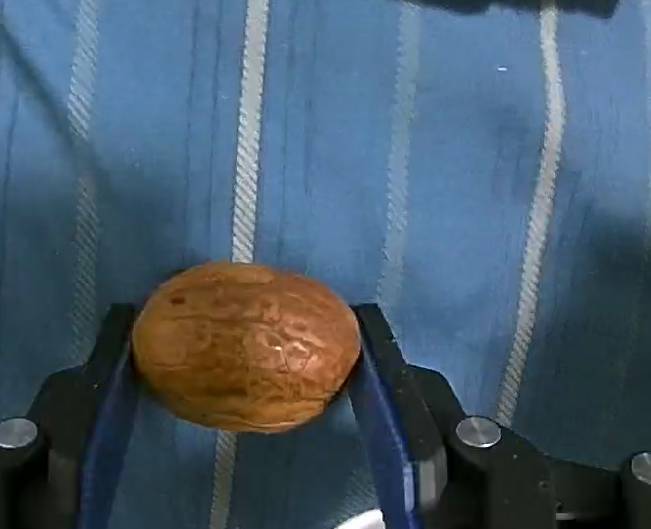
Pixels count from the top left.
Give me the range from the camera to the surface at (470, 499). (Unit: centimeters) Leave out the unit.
7.5
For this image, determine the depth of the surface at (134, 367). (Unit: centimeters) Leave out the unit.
10.2
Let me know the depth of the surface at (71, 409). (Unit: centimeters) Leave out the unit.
8.1
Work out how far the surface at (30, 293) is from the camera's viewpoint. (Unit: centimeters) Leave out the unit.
12.9
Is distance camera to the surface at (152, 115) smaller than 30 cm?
Yes
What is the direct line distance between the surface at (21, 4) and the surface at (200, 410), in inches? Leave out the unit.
3.8
